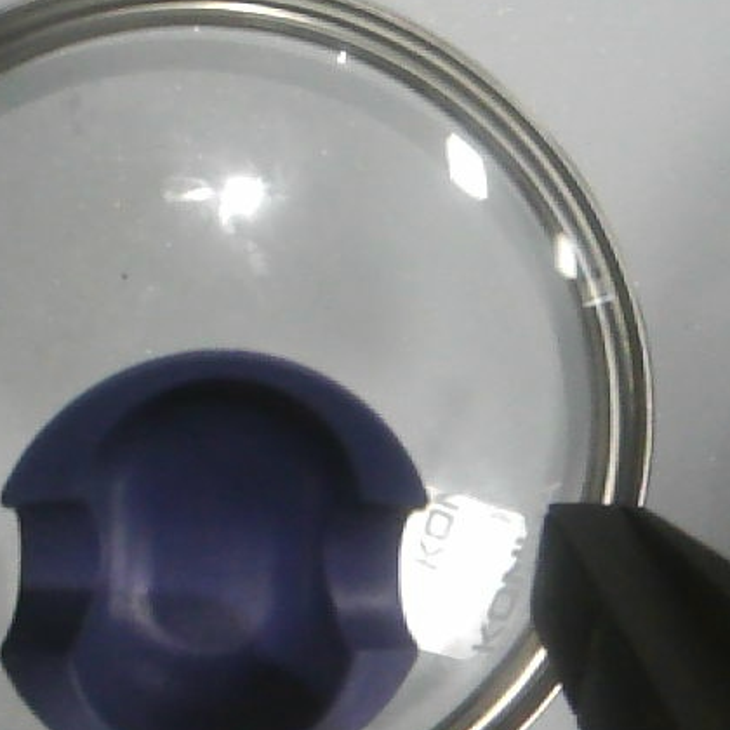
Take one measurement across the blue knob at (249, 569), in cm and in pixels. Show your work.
True size ≈ 5.2 cm
Edge pixels: (20, 567), (398, 571)
Size in the image = √((398 - 20)² + (571 - 567)²) = 378 px
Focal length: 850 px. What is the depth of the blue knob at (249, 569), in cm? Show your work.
Depth = focal length · true size / size in the image = 850 · 5.2 / 378 = 11.7 cm
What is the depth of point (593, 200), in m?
0.163
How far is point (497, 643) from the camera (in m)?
0.187
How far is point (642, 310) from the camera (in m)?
0.177
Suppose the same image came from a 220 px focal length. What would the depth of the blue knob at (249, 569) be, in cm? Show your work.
Depth = focal length · true size / size in the image = 220 · 5.2 / 378 = 3.0 cm
